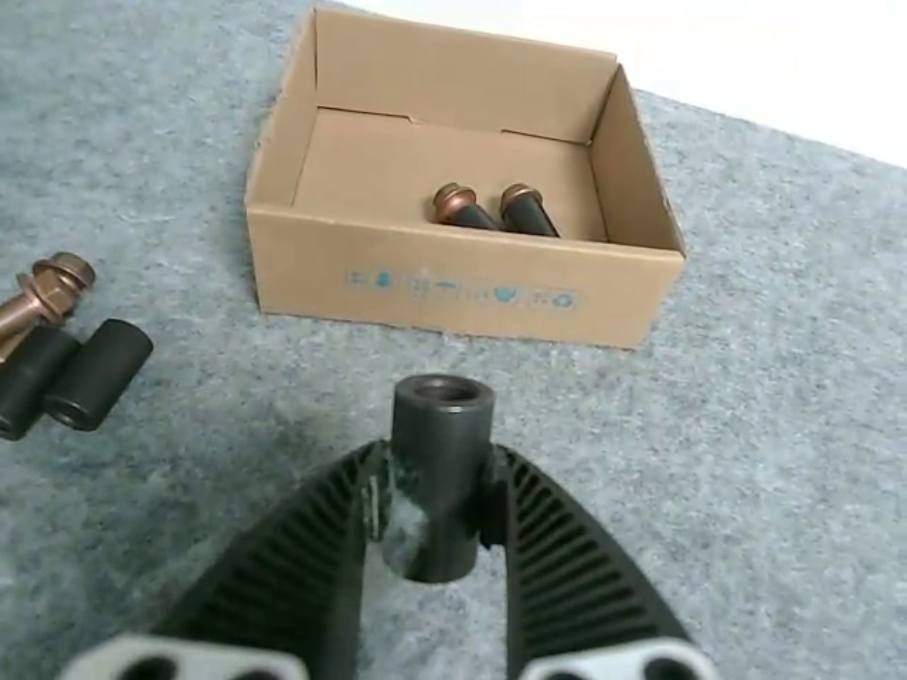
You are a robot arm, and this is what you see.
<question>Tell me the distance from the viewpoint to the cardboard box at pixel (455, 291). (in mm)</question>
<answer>231</answer>
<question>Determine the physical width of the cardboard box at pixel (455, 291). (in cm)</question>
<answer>15.4</answer>
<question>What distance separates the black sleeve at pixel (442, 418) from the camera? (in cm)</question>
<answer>11.7</answer>
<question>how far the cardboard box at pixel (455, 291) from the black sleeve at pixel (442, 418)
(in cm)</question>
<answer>11.9</answer>
